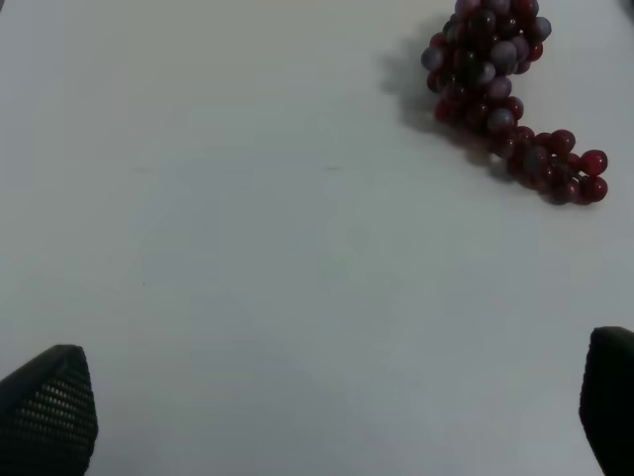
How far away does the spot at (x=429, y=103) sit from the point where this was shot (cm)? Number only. 49.2
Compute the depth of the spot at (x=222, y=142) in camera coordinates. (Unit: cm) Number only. 47.0
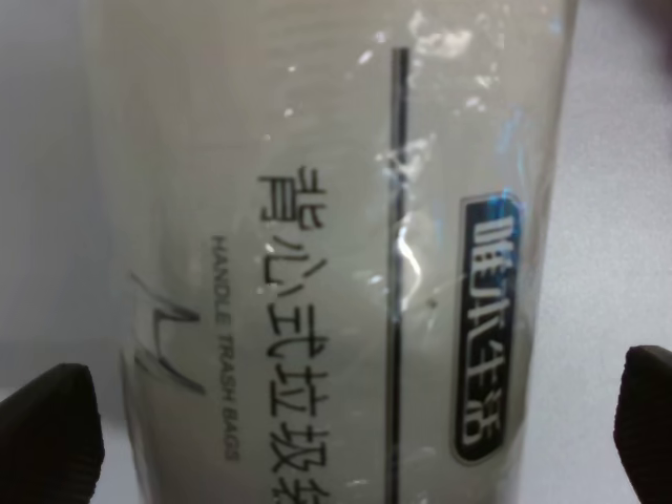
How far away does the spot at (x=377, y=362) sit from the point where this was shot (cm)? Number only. 7.2
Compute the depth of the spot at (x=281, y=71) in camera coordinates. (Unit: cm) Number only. 6.2
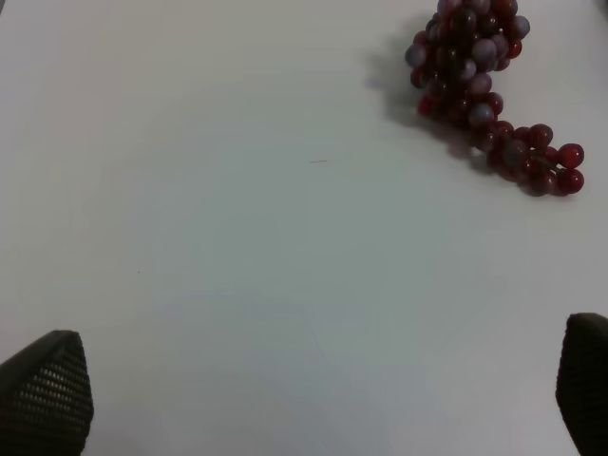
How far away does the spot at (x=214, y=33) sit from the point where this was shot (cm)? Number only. 53.4
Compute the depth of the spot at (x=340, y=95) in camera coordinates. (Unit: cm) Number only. 49.4
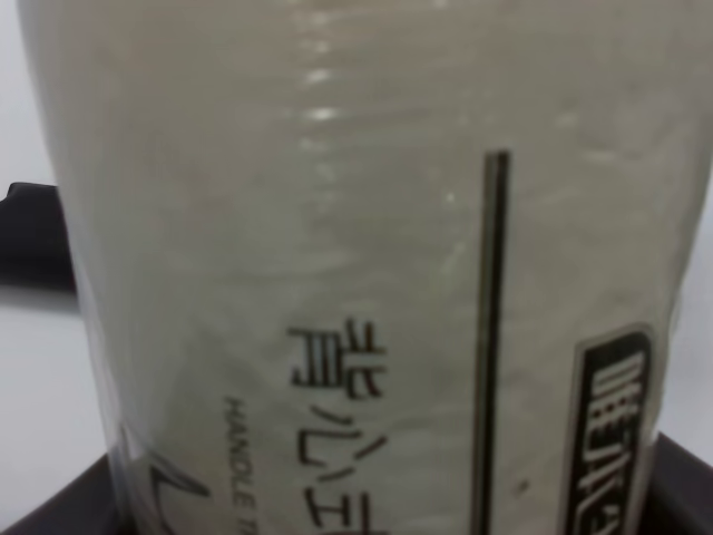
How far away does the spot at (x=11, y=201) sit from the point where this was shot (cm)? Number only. 42.7
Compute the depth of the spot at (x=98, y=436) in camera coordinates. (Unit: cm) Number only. 38.7
